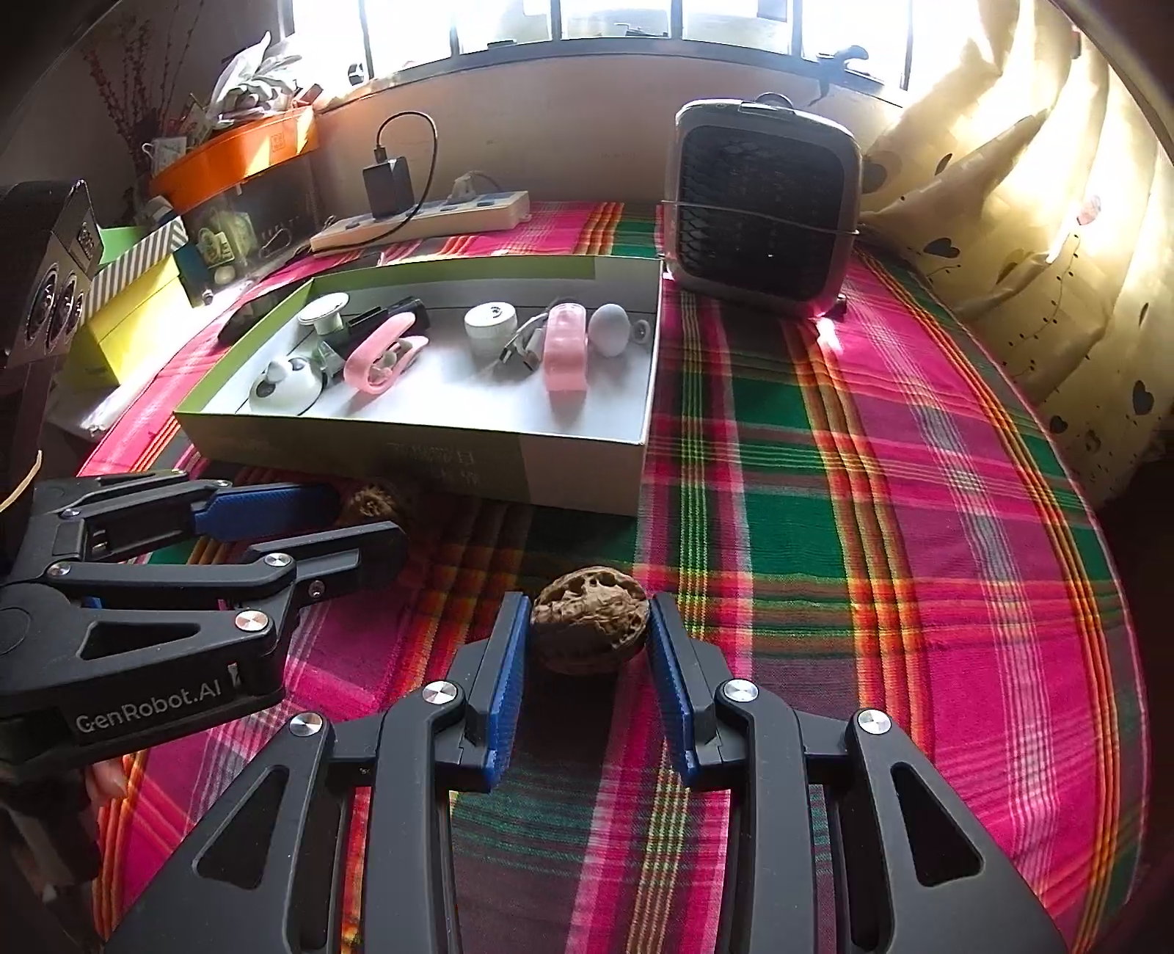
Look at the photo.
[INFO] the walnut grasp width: 2.9 cm
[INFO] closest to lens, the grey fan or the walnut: the walnut
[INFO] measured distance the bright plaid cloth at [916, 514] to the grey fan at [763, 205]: 17.9 cm
